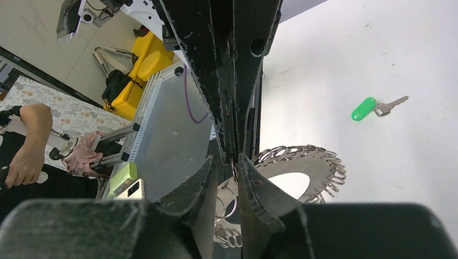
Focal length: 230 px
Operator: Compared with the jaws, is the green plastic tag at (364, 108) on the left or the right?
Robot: right
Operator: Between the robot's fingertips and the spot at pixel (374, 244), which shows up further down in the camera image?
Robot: the spot at pixel (374, 244)
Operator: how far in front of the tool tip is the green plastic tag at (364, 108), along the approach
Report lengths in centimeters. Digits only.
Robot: 20.4
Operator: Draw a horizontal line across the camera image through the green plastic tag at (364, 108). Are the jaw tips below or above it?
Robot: below
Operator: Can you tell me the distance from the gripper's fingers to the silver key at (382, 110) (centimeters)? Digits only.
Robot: 36.0
